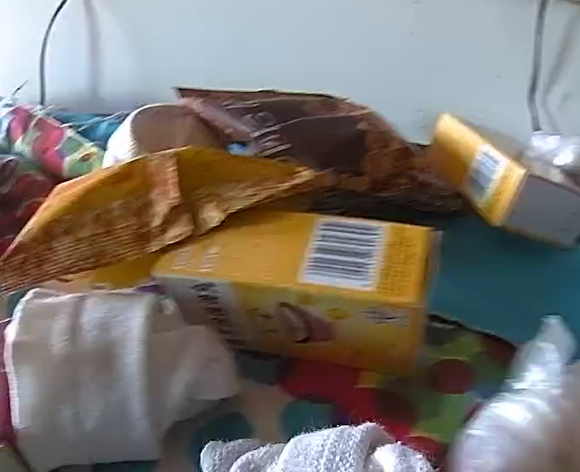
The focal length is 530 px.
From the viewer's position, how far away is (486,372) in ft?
0.51

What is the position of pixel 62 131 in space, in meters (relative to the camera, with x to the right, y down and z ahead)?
(-0.135, -0.069, 0.291)

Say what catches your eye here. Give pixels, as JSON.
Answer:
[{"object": "crumpled plastic bag", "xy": [537, 456]}]

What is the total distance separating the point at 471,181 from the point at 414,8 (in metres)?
0.15

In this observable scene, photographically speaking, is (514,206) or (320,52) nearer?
(514,206)

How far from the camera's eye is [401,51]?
1.081 feet

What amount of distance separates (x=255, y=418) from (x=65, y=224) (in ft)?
0.32

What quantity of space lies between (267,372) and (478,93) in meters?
0.24

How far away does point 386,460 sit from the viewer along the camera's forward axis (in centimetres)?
9.9

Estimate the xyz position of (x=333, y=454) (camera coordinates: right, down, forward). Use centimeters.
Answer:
(0.9, 4.5, 10.2)

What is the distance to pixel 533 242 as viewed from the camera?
209mm

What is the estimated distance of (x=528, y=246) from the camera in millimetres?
207

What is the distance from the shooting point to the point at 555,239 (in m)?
0.20

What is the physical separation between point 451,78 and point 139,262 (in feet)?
0.79

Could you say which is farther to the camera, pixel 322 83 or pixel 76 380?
pixel 322 83

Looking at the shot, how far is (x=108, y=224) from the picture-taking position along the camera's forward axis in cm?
17.7

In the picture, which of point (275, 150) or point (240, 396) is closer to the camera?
point (240, 396)

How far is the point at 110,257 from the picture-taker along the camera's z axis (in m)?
0.17
